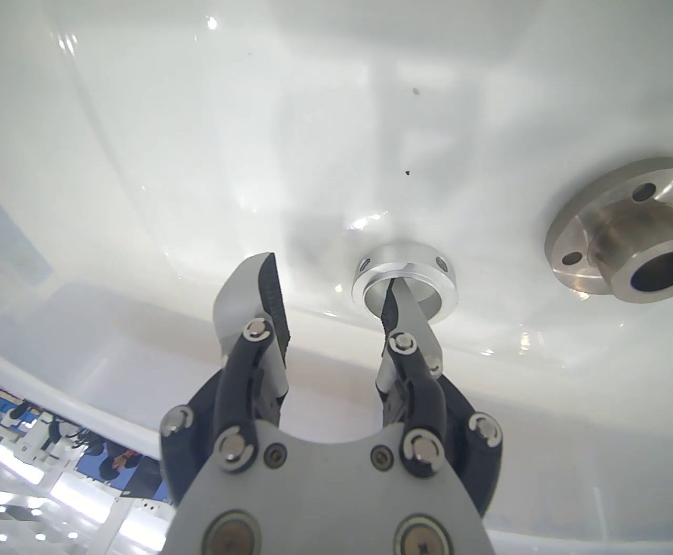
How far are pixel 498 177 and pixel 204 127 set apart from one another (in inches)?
4.43

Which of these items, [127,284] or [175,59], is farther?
[127,284]

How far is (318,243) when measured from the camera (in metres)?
0.13

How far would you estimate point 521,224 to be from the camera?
0.09 m

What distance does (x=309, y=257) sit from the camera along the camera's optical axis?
0.14 m

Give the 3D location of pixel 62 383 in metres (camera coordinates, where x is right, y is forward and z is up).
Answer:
(-0.136, 0.118, -0.053)

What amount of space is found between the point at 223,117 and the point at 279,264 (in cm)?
7.5

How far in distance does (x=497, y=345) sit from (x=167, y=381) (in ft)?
0.65

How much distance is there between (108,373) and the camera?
0.14 meters

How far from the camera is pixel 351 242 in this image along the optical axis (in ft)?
0.40

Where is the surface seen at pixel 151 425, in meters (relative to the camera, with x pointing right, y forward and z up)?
(-0.091, 0.123, -0.074)

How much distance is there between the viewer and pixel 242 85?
0.08 meters

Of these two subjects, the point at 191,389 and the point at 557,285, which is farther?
the point at 191,389

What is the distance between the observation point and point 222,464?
0.182 ft

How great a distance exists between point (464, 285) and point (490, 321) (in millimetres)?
33

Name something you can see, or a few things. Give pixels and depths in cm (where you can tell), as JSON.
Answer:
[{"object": "silver ring collar", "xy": [425, 270]}, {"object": "metal flange", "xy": [614, 257]}, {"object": "white tray", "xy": [159, 156], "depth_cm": 11.2}]

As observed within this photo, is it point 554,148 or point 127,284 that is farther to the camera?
point 127,284

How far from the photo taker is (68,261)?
20.9 cm
